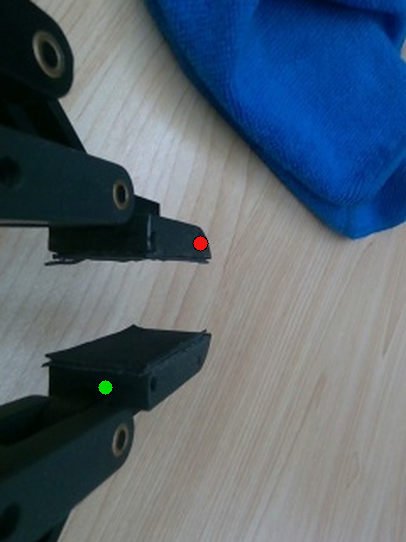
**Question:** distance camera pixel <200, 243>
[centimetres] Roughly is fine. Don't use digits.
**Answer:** Ten centimetres.

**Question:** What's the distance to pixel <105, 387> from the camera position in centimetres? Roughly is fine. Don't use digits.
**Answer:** Eight centimetres.

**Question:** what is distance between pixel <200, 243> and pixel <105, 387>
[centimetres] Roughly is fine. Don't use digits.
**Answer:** Four centimetres.

